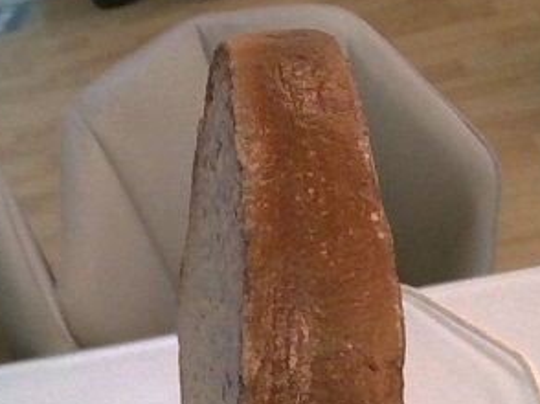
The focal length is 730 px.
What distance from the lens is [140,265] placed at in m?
0.81

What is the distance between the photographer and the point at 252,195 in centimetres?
8.4

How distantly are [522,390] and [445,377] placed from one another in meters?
0.06

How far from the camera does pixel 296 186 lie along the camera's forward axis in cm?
8.5

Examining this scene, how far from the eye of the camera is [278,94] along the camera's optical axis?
9.6 cm

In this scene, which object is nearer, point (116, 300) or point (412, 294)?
point (412, 294)

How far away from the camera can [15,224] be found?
75.9cm

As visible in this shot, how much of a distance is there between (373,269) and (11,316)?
74.2 centimetres

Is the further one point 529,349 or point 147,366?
point 147,366

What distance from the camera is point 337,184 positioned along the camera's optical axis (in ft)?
0.28

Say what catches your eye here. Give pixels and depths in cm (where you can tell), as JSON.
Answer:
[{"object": "wooden floor", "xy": [529, 32]}, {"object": "bread", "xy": [292, 287], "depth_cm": 7.7}, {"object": "table stand beige chairs", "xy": [421, 140], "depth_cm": 79.7}]

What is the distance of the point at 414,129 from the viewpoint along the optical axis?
0.80 meters

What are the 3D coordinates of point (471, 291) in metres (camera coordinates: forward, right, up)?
(0.664, 0.181, -0.081)

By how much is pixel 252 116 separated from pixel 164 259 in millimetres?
752

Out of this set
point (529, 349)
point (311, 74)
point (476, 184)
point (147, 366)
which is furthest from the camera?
point (476, 184)

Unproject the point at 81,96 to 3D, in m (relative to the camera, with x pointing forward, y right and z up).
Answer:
(0.813, -0.208, 0.115)

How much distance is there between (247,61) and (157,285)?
2.438 ft

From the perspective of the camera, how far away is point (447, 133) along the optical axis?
0.79 metres
